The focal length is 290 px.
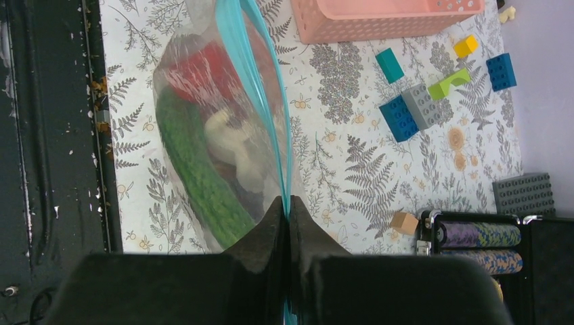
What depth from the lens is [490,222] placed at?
48.3 centimetres

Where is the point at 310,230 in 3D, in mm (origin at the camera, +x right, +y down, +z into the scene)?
(7, 21, 97)

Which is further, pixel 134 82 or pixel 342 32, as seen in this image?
pixel 342 32

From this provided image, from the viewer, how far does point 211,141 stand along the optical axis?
0.662ft

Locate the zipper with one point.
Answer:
[266, 102]

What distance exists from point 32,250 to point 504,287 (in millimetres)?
656

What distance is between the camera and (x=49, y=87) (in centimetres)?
29.3

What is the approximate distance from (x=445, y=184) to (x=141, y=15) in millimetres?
504

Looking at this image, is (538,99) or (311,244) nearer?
(311,244)

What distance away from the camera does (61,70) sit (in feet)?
0.978

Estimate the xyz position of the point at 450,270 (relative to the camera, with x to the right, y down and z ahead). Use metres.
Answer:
(0.018, 0.012, 0.032)

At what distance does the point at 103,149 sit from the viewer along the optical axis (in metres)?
0.307

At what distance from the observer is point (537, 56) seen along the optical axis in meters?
0.555

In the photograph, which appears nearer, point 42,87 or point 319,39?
point 42,87

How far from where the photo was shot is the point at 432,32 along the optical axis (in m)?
0.486

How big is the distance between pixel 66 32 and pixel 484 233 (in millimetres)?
607

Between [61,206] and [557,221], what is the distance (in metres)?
0.705

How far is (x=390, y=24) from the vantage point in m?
0.401
